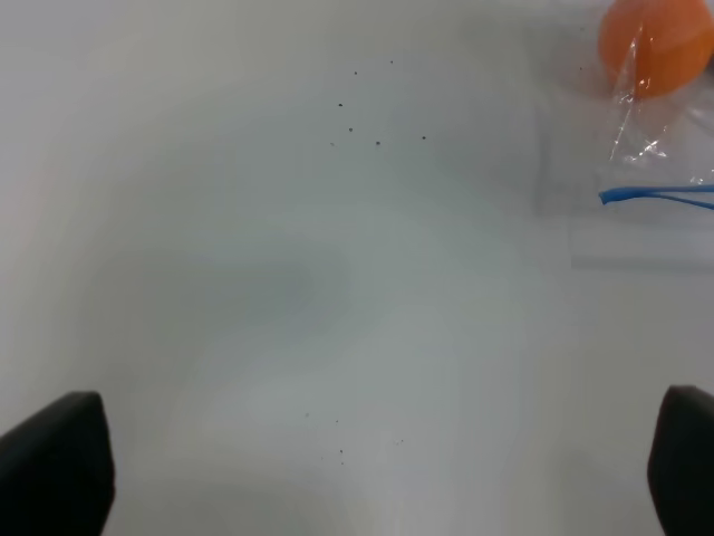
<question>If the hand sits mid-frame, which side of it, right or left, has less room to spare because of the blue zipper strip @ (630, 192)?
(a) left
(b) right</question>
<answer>b</answer>
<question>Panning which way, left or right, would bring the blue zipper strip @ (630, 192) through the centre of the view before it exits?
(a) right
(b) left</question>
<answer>a</answer>
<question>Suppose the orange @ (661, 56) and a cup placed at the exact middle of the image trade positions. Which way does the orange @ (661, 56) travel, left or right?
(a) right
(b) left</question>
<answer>b</answer>
